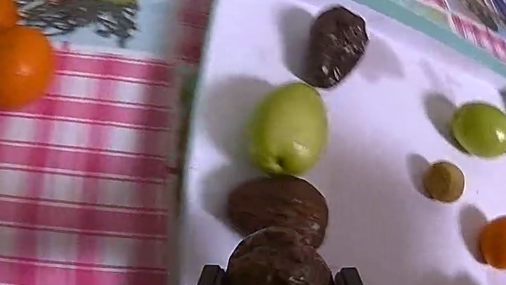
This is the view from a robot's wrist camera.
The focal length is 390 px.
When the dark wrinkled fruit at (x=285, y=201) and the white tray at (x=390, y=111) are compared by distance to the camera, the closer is the dark wrinkled fruit.
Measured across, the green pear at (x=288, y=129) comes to 35 millimeters.
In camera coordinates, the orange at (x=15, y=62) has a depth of 133 millimeters.
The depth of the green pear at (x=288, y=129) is 165 millimeters.
